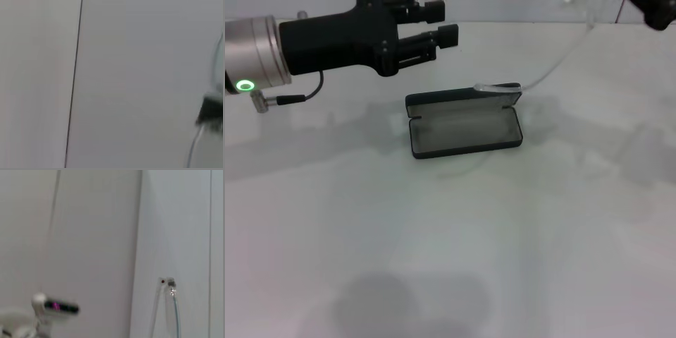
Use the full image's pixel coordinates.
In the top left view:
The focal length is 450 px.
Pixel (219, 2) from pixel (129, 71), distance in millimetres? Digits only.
193
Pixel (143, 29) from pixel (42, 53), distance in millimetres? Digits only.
210
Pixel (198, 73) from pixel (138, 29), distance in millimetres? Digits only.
131
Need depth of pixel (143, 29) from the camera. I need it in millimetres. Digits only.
820
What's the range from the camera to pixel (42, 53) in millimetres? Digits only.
699
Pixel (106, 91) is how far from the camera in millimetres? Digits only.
833
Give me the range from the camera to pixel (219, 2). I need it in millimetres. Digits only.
801
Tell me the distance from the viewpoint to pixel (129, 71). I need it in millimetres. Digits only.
825
